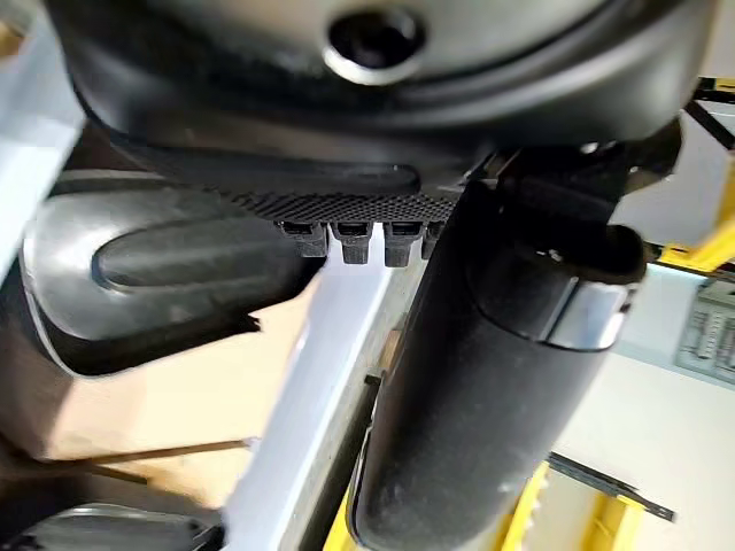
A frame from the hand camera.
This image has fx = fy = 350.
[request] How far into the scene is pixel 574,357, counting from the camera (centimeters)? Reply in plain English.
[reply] In this image, the depth of pixel 574,357 is roughly 5.9 centimeters.
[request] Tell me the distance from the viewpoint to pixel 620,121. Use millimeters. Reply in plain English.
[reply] From the lens, pixel 620,121 is about 48 millimeters away.
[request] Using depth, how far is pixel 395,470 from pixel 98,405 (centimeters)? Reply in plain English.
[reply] The segment joining pixel 395,470 and pixel 98,405 has a length of 31.2 centimeters.
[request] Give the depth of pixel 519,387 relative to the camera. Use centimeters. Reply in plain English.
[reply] The camera sees pixel 519,387 at a depth of 6.3 centimeters.
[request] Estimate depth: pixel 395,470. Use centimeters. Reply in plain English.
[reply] Along the camera's viewing axis, pixel 395,470 is 7.8 centimeters out.
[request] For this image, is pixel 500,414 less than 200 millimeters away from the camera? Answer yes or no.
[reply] yes
